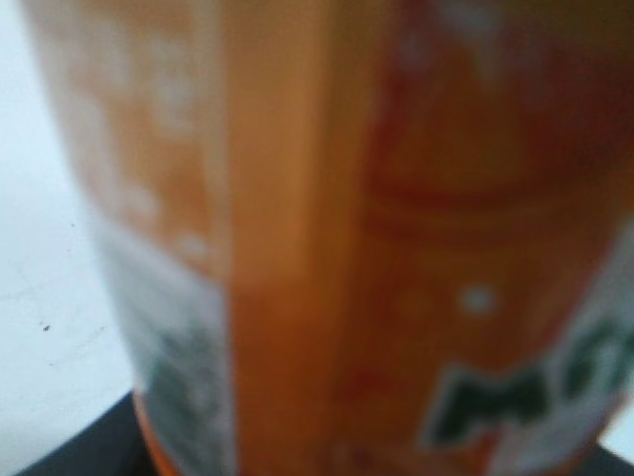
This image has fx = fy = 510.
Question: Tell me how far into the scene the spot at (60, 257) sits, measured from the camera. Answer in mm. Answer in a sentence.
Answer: The camera's distance to the spot at (60, 257) comes out to 212mm.

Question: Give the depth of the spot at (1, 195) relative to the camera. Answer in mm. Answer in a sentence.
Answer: In camera coordinates, the spot at (1, 195) has a depth of 235mm.

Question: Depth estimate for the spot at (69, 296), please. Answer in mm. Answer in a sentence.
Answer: The depth of the spot at (69, 296) is 198mm.

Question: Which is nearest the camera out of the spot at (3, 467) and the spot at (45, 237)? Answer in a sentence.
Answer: The nearer to the camera, of the spot at (3, 467) and the spot at (45, 237), is the spot at (3, 467).

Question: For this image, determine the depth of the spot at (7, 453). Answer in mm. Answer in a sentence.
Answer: The image puts the spot at (7, 453) at a depth of 153mm.

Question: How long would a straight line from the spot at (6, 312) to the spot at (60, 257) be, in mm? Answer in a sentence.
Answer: Going straight from the spot at (6, 312) to the spot at (60, 257) covers 31mm.

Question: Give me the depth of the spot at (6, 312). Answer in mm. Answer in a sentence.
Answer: The spot at (6, 312) is at a depth of 189mm.

